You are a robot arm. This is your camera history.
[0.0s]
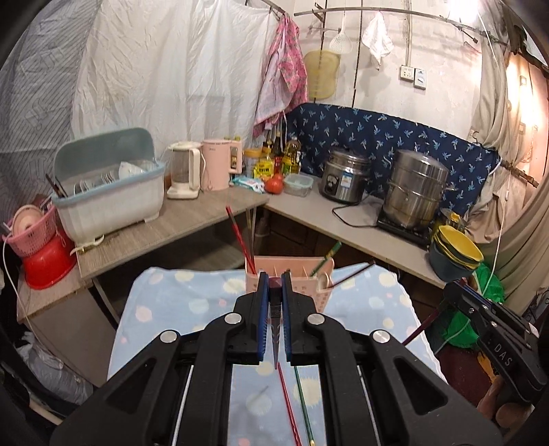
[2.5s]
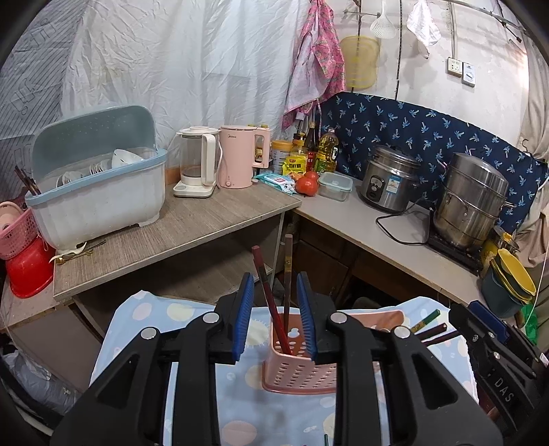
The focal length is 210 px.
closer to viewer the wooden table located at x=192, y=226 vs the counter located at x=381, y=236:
The wooden table.
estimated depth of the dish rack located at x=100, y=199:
35.2cm.
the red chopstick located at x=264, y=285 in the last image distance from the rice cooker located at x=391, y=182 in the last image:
76.6cm.
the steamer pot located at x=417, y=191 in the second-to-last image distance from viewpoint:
71.6cm.
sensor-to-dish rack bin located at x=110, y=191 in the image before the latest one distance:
46.5cm.
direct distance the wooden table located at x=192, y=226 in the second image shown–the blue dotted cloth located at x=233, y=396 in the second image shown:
41.8cm.
